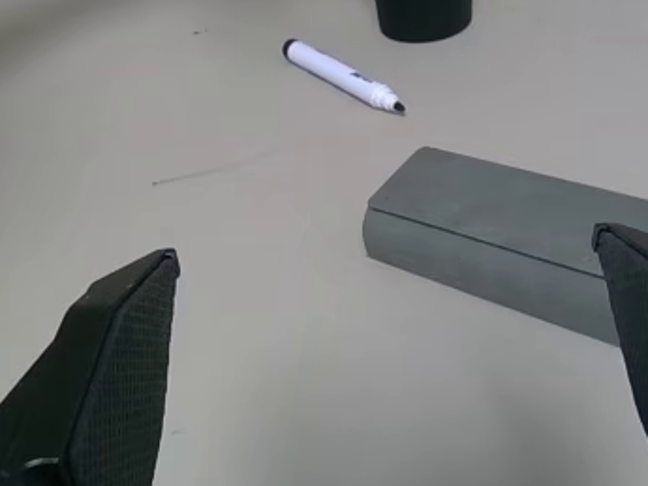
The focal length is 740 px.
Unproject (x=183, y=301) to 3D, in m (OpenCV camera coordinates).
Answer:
(-0.061, 0.025, 0.319)

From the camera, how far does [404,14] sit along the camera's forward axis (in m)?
0.458

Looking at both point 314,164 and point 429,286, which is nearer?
point 429,286

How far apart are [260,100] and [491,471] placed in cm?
28.0

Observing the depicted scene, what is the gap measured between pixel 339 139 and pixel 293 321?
0.437ft

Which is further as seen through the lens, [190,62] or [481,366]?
[190,62]

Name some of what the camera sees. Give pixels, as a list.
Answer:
- case (585, 248)

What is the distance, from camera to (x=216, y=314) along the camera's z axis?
0.310 metres

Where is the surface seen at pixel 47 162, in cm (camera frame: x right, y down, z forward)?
(-16.2, -4.8, 43.1)

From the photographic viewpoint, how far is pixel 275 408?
26.7 cm

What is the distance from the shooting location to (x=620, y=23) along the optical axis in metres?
0.445

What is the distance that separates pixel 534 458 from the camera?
0.234 meters

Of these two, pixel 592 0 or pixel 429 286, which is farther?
pixel 592 0

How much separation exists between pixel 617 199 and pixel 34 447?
9.60 inches

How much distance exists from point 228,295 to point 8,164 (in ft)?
0.662

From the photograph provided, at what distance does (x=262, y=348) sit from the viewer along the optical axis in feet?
0.951

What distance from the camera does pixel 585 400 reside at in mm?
247

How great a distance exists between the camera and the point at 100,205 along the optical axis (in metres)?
0.387
